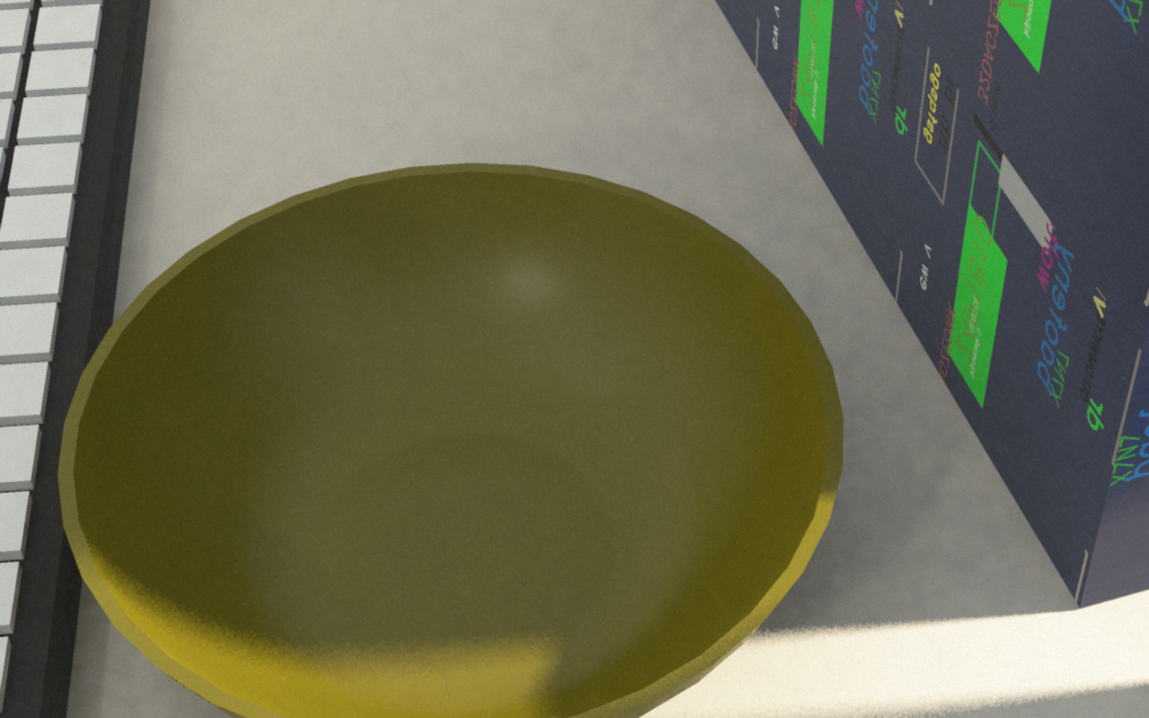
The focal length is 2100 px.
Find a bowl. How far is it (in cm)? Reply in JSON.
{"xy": [451, 451], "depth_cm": 46.6}
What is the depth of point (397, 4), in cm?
58.7
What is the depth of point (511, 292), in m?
0.477
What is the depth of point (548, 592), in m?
0.438
